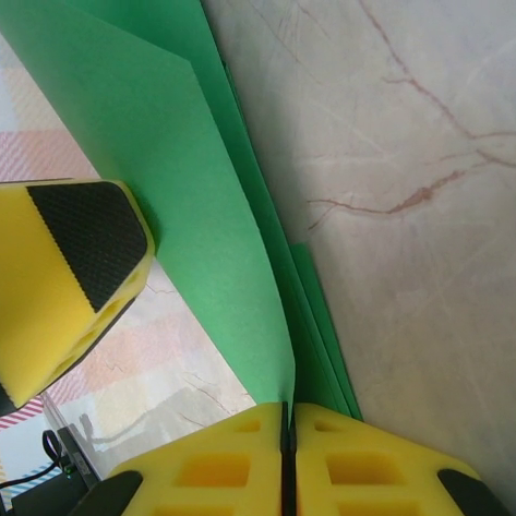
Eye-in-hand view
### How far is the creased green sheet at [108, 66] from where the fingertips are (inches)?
3.3 inches

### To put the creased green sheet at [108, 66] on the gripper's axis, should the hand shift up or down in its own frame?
up

